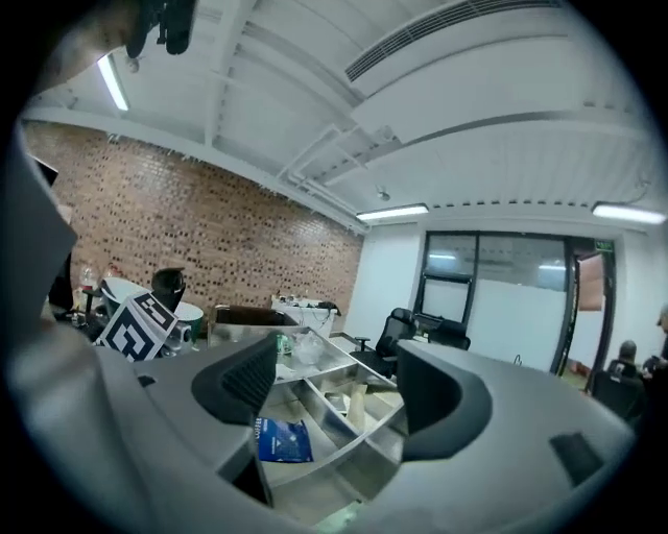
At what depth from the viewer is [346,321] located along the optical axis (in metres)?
3.48

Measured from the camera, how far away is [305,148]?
1.35m

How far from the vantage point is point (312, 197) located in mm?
2602

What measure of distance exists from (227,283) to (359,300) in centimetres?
254.1

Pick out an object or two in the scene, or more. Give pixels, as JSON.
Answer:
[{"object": "blue packet", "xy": [283, 441]}]

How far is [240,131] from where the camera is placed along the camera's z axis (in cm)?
147.1

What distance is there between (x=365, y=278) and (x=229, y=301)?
259.3 cm

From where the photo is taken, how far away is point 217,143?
5.425ft

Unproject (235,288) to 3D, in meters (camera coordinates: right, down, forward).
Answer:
(-1.463, 0.364, 2.066)

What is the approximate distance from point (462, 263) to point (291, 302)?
2.95m

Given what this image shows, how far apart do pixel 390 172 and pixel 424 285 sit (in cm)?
205.6

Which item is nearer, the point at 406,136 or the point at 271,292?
the point at 406,136

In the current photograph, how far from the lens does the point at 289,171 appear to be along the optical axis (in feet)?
6.62

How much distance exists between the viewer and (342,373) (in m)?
0.44

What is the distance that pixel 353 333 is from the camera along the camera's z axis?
3.24 metres

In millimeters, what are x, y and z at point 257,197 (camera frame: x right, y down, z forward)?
(-1171, -998, 2123)

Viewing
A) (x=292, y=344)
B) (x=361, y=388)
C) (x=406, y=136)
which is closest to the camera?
(x=361, y=388)

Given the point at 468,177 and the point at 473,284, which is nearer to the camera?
the point at 468,177
